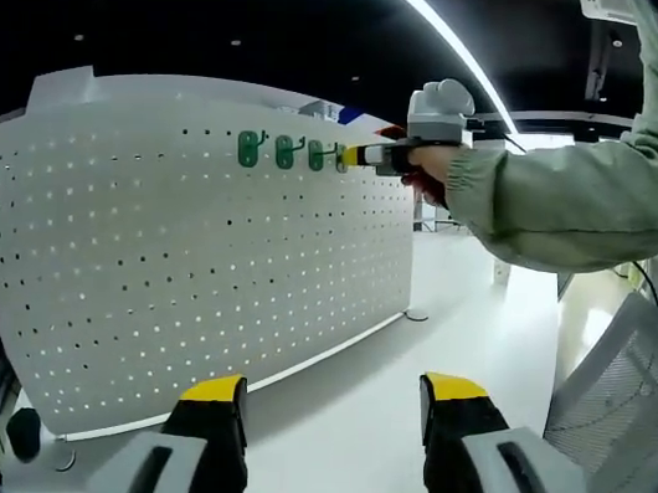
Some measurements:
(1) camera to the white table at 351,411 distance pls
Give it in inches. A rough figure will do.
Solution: The distance between the lens and the white table at 351,411 is 11 inches.
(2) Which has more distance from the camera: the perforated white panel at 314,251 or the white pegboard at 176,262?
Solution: When the white pegboard at 176,262 and the perforated white panel at 314,251 are compared by camera distance, the farther is the perforated white panel.
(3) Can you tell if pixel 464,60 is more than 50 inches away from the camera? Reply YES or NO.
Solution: YES
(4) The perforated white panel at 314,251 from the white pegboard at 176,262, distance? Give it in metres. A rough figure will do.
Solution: The vector from the perforated white panel at 314,251 to the white pegboard at 176,262 has a length of 0.19 metres.
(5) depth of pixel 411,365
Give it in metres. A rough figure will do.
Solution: Along the camera's viewing axis, pixel 411,365 is 0.37 metres out.
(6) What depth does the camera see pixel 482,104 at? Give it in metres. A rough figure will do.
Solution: In this image, the depth of pixel 482,104 is roughly 3.62 metres.
